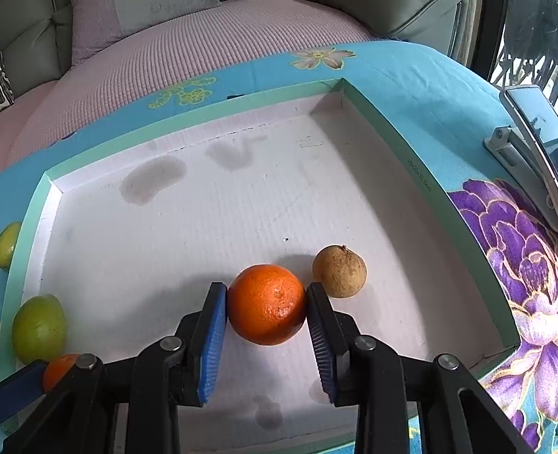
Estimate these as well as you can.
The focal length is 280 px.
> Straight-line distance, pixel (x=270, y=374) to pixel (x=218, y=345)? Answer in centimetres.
4.5 cm.
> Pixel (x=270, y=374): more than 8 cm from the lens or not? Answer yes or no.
Yes.
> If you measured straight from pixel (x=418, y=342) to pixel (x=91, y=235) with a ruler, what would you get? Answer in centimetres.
22.9 cm.
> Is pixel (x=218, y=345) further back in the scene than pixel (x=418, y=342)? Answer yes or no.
No.
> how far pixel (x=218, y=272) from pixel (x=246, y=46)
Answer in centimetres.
34.5 cm.
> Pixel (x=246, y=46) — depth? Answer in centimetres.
34.9 cm.
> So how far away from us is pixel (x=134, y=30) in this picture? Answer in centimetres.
49.0 cm.
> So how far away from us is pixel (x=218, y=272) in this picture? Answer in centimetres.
15.8 cm.
